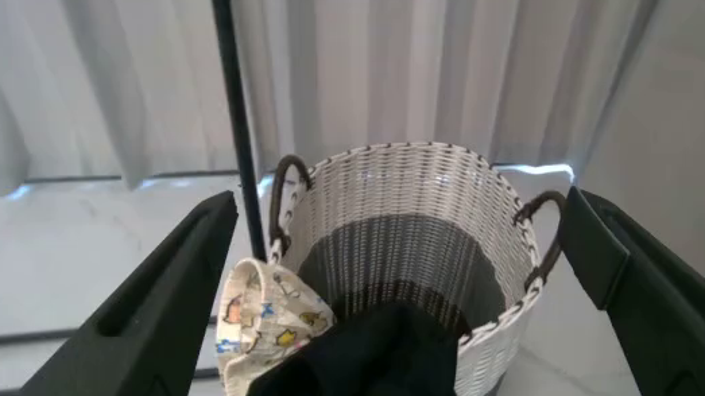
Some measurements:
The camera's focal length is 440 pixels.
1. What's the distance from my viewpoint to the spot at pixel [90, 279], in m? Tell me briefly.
In camera coordinates, the spot at pixel [90, 279] has a depth of 1.122 m.
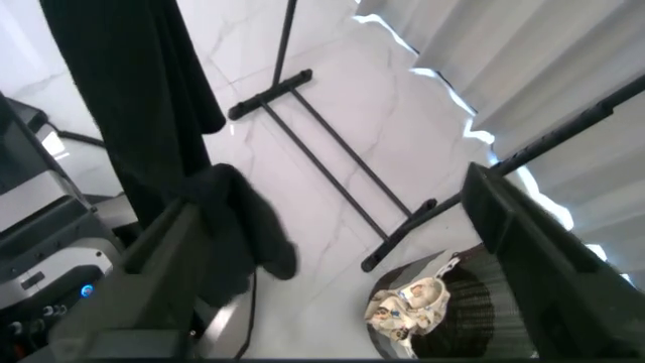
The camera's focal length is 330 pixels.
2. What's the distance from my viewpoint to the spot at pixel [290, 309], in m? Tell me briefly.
In camera coordinates, the spot at pixel [290, 309] has a depth of 0.987 m.
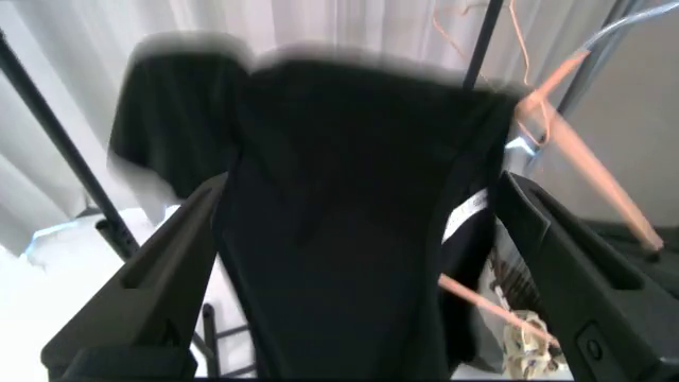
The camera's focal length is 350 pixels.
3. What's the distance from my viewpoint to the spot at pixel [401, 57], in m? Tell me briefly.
In camera coordinates, the spot at pixel [401, 57] has a depth of 1.377 m.
